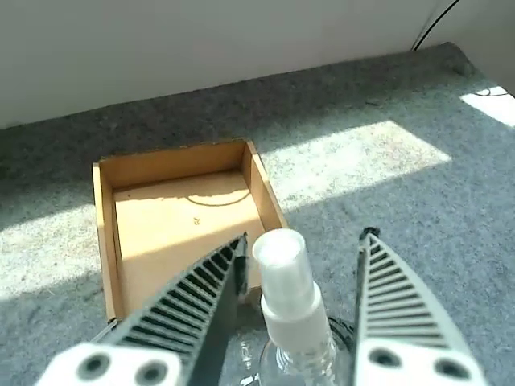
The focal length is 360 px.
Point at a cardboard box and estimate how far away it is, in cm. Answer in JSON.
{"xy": [170, 205], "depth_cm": 36.2}
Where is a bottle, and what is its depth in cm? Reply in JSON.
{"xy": [302, 354], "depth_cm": 13.8}
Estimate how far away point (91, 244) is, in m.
0.329
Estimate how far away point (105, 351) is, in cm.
7.8
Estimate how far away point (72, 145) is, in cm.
39.3
